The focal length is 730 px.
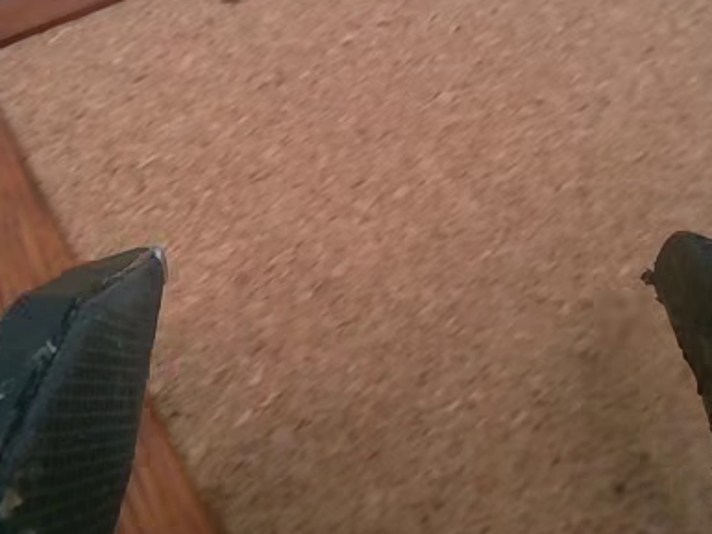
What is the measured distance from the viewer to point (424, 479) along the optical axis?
0.12m

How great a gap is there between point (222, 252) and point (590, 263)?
70mm

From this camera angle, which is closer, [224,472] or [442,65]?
[224,472]

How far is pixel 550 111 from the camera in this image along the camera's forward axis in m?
0.16

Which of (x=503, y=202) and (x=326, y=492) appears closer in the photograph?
(x=326, y=492)

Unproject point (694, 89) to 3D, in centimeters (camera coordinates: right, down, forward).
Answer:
(7.7, -4.0, 16.3)

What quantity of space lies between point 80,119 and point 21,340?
10.6 cm

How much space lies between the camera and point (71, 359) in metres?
0.07

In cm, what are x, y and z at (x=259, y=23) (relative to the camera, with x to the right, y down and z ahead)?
(-2.5, -6.2, 18.2)

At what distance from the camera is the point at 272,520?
0.374 ft

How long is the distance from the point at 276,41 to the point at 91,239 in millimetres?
68

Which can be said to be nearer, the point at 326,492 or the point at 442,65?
the point at 326,492

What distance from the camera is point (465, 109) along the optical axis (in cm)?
16.1

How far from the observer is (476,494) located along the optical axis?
0.11m

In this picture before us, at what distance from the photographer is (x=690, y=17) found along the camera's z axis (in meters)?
0.18

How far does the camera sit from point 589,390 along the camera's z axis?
12.3 centimetres

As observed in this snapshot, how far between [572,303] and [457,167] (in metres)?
0.04

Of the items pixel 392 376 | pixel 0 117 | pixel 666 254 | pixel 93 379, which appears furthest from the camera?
pixel 0 117

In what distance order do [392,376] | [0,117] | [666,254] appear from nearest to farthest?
1. [666,254]
2. [392,376]
3. [0,117]

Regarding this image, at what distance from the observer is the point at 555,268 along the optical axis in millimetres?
137

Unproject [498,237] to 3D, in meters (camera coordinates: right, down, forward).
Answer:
(0.028, -0.006, 0.141)
